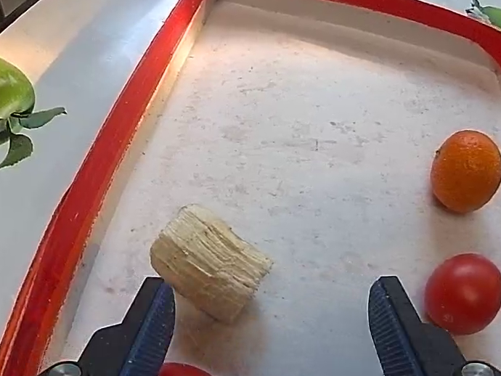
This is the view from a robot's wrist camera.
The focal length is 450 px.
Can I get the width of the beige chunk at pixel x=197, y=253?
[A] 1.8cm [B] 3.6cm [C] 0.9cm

B

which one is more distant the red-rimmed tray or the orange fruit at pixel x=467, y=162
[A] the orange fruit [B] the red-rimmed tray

A

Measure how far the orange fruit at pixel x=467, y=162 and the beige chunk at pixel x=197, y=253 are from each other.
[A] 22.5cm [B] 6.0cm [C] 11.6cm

C

